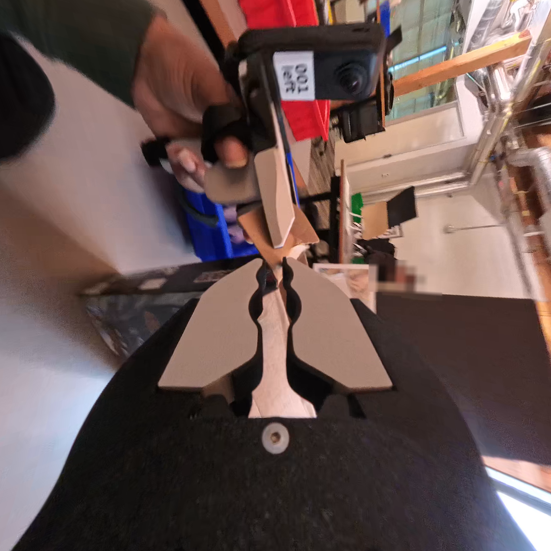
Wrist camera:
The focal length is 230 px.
| distance camera to point <27, 69> (mm) | 221 |
| farther target (point <516, 165>, point <59, 203>) | point <516, 165> |
| point <257, 186> depth (from camera) (mm) | 142 |
| point <516, 165>–point <99, 167> distance (mm) | 4942 |
| closer one (point <255, 293>, point <99, 167>) | point <255, 293> |
| camera depth of point <184, 342> (mm) | 76 |
